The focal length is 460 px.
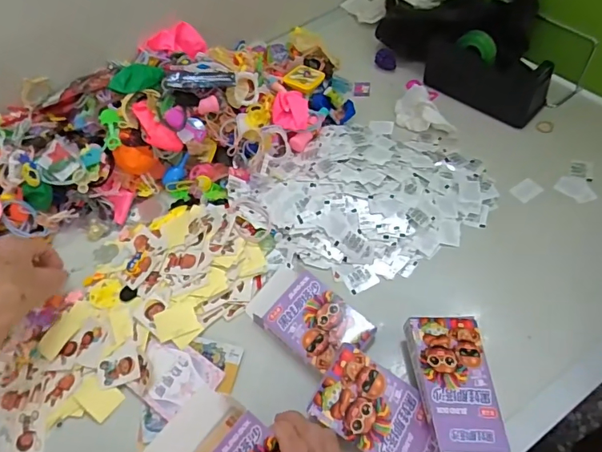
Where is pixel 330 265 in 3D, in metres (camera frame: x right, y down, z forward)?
(0.031, 0.042, 0.490)

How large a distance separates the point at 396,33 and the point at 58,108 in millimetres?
454

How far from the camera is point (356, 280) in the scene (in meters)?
0.480

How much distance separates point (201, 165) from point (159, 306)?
0.191m

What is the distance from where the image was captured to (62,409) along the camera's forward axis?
43.3 cm

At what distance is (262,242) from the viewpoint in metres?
0.511

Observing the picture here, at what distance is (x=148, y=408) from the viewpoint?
0.426 m

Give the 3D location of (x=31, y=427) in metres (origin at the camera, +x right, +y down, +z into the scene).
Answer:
(-0.249, 0.186, 0.426)

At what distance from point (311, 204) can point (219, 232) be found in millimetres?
106

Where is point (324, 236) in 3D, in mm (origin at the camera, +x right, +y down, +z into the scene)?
(26, 11, 499)

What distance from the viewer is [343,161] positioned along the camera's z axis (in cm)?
53.2

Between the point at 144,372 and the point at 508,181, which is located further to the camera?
the point at 508,181

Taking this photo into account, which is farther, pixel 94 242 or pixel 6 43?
pixel 6 43

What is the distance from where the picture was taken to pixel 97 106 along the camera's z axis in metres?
0.540

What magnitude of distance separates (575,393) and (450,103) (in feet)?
1.234

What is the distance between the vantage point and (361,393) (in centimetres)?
38.1

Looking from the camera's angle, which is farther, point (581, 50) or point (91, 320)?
point (581, 50)

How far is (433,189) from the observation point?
52.7 cm

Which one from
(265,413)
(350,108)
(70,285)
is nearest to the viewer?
(265,413)

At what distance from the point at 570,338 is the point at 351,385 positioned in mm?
210

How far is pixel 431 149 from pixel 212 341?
1.107 feet

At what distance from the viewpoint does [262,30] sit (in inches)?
31.76

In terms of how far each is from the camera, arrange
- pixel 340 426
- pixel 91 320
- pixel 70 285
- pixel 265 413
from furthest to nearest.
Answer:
pixel 70 285, pixel 91 320, pixel 265 413, pixel 340 426
